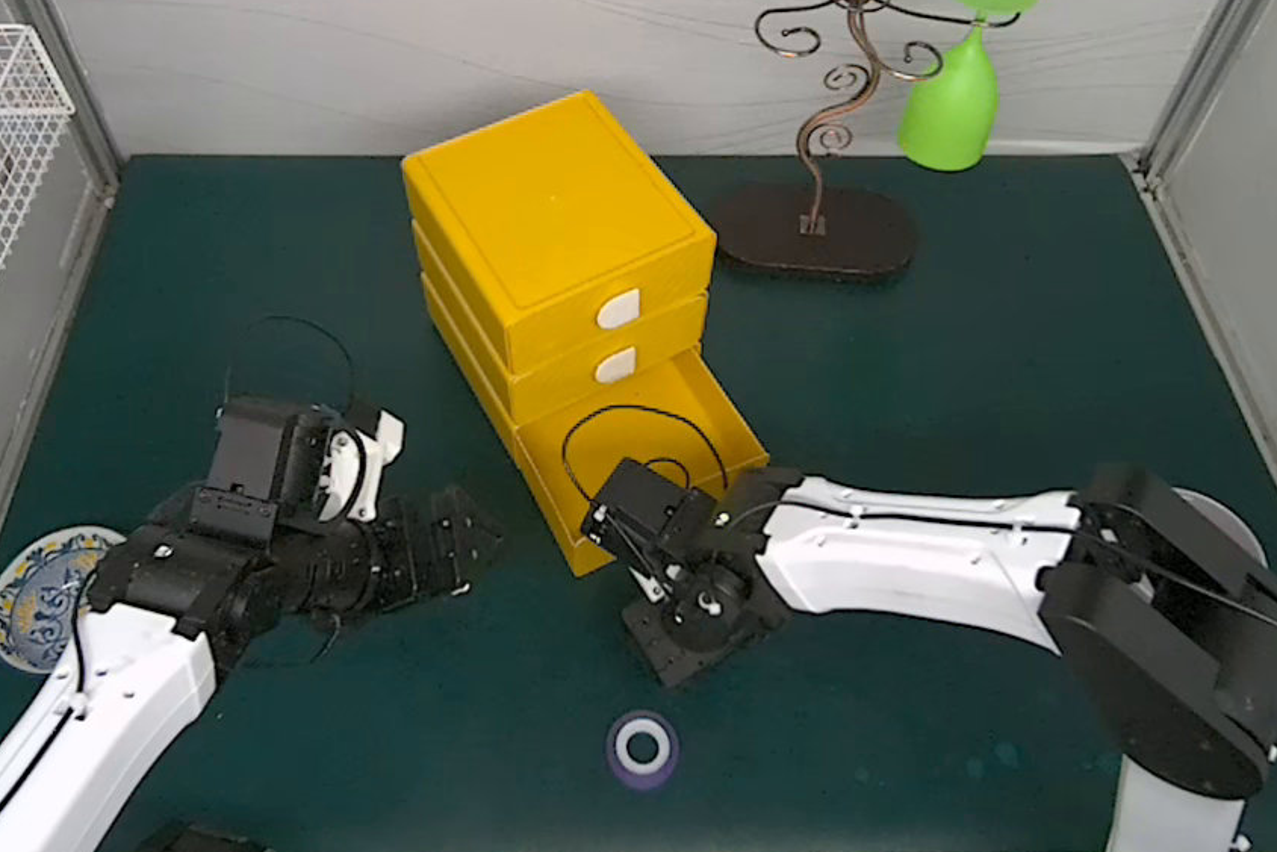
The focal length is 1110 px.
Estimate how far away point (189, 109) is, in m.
1.217
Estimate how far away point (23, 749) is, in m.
0.481
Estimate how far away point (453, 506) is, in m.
0.720
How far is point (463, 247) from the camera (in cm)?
87.6
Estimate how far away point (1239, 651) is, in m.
0.488
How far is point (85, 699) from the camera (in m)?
0.502
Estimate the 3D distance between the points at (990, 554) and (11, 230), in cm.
63.9
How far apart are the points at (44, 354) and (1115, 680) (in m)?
1.039
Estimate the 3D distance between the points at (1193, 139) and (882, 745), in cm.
76.6
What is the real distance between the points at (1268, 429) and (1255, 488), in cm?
11.9
